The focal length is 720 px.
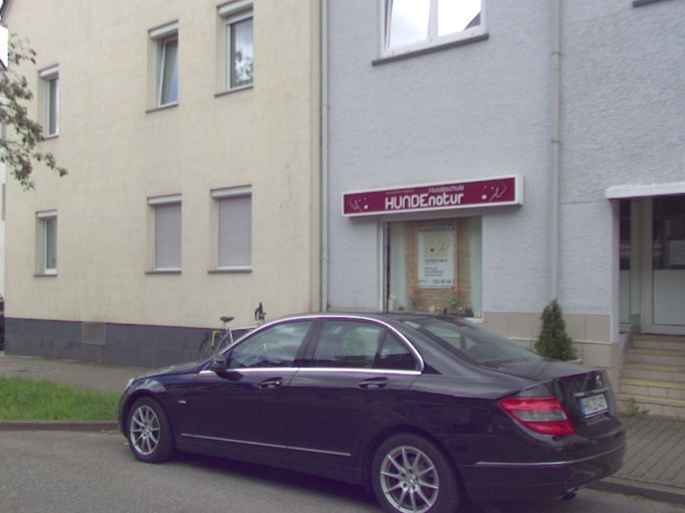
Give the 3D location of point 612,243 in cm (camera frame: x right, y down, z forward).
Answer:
(304, -14, 875)

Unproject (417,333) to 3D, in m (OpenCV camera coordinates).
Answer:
(0.51, 0.53, 5.19)

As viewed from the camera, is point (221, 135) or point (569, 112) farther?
point (221, 135)

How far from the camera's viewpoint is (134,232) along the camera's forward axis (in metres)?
13.0

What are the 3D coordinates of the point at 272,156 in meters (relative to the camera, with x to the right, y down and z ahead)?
(-1.10, -1.51, 11.17)

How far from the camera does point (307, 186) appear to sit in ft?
35.4

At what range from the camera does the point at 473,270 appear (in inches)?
394

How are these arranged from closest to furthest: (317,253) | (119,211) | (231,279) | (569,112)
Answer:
(569,112)
(317,253)
(231,279)
(119,211)

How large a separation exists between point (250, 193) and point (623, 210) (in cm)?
549

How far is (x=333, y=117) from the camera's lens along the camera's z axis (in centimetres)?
1092

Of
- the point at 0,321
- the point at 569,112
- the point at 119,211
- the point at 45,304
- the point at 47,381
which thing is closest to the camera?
the point at 569,112

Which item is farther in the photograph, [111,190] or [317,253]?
[111,190]

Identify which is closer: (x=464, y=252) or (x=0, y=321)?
(x=464, y=252)

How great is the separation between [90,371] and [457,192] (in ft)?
21.2

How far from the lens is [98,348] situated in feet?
44.5

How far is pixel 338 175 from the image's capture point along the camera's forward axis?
10885 millimetres

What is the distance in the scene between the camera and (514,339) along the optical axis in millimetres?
5999

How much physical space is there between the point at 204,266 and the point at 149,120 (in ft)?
9.77

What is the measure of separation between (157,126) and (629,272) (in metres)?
7.97

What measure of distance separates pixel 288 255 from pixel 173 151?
318 centimetres

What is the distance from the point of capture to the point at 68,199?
14.2m

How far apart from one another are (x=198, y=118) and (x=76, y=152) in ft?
11.7

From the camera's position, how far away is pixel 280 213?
36.3 feet
